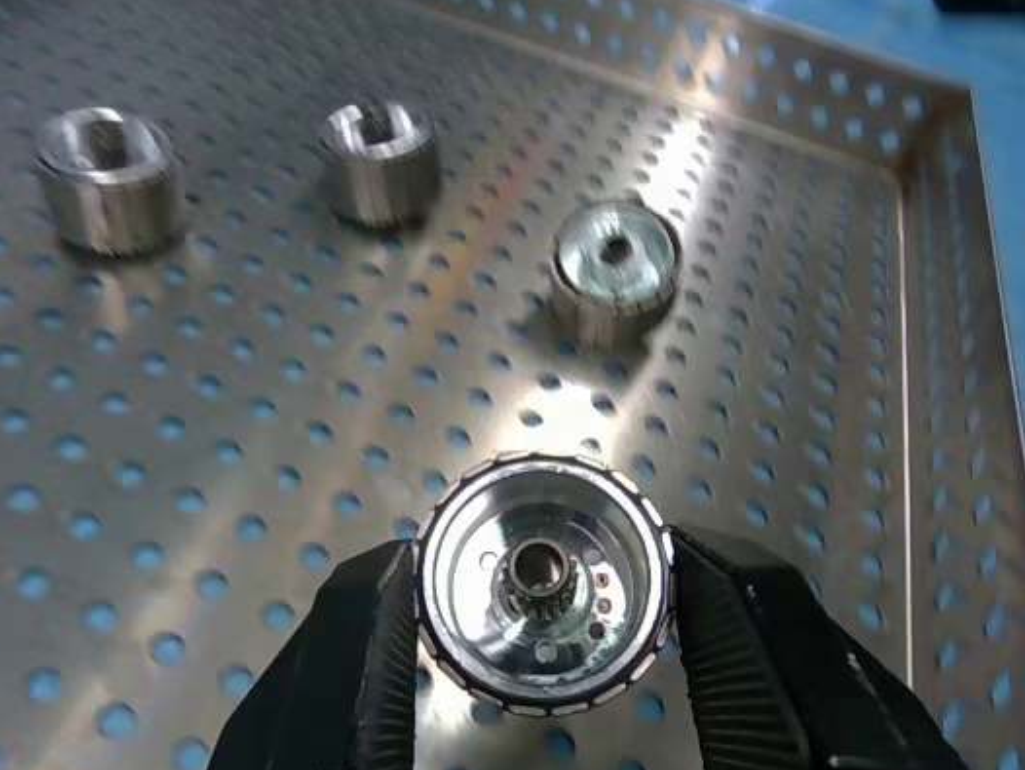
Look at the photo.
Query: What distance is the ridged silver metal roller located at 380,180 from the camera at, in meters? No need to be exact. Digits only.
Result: 0.24
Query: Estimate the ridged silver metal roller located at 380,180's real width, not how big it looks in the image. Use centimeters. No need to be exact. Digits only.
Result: 4
